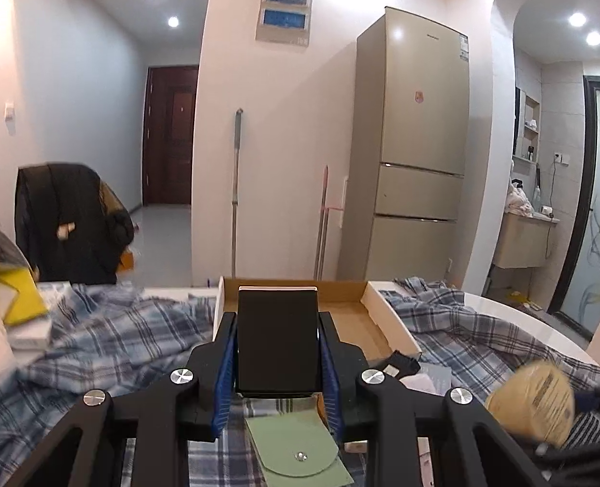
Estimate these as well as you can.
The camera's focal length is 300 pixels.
Q1. Which one is more distant from the lens: point x=377, y=57 or point x=195, y=190? Reply in plain English.
A1. point x=195, y=190

Q2. Distance of point x=462, y=283 from the lens? Reply in plain English.
A2. About 1.73 meters from the camera.

Q3. Depth of point x=315, y=231 from the viewer? Reply in plain English.
A3. Depth: 1.87 meters.

